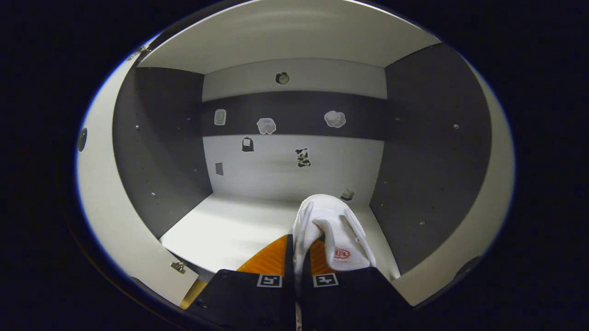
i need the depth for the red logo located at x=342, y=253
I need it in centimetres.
Somewhere near 9 cm.
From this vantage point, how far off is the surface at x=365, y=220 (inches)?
It's roughly 13 in from the lens.
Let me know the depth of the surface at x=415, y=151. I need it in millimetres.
Around 189 mm.
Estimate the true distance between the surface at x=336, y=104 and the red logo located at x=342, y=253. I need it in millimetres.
Around 331 mm, point to point.
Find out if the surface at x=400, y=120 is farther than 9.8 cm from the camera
yes
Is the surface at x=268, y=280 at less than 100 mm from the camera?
yes
